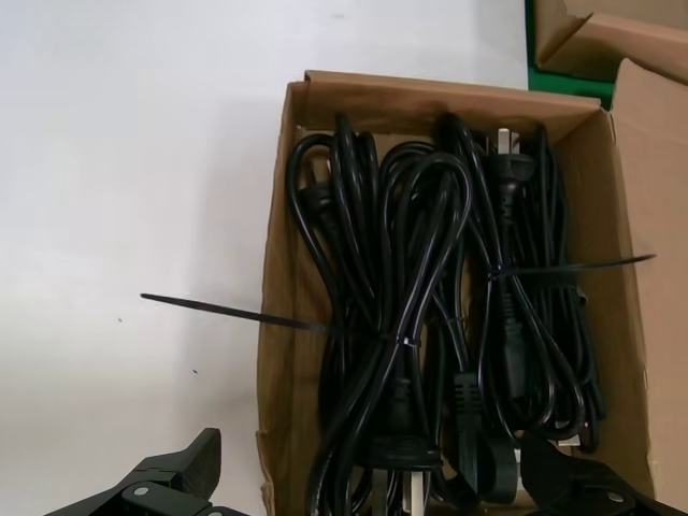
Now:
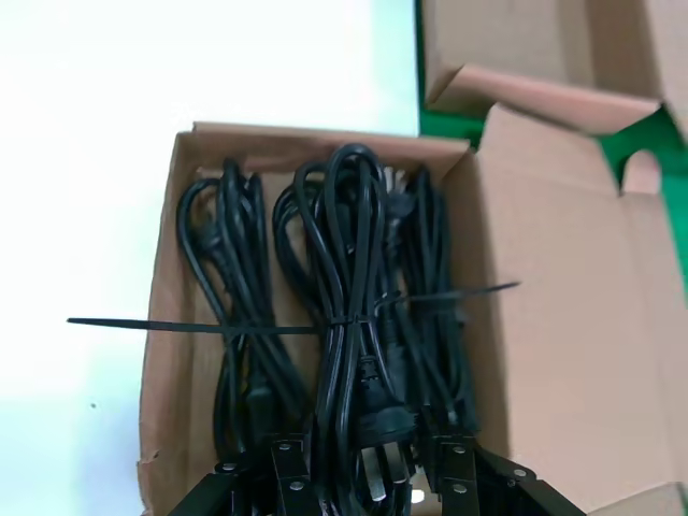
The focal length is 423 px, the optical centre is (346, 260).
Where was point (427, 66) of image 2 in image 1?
[541, 18]
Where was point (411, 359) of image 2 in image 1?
[531, 336]
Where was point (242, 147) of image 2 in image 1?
[354, 101]
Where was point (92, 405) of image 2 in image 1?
[194, 371]
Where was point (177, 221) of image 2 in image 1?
[287, 179]
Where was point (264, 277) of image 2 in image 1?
[377, 243]
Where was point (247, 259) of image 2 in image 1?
[361, 222]
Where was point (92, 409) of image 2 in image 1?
[194, 373]
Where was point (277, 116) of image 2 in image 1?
[378, 74]
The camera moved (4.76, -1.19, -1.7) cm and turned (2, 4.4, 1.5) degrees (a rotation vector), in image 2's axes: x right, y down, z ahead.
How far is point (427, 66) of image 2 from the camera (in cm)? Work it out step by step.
Same point in image 1: (541, 18)
Lens distortion: small
With the camera's turn undone = (541, 18) rotated by (-2, -4.4, -1.5) degrees = (494, 40)
Shift in x = 494 - 427 = 67 px
Pixels from centre = 494 - 346 = 148 px
Depth = (focal length * move right - pixels from centre * move ahead) / shift = (423 * 4.76 - 148 * (-1.7)) / 67 = (2013.48 - (-251.6)) / 67 = 2265.08 / 67 = 33.8 cm
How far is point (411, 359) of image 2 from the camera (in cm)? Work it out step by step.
Same point in image 1: (531, 336)
Lens distortion: small
With the camera's turn undone = (531, 336) rotated by (-2, -4.4, -1.5) degrees = (497, 344)
Shift in x = 497 - 411 = 86 px
Pixels from centre = 497 - 346 = 151 px
Depth = (focal length * move right - pixels from centre * move ahead) / shift = (423 * 4.76 - 151 * (-1.7)) / 86 = (2013.48 - (-256.7)) / 86 = 2270.18 / 86 = 26.4 cm
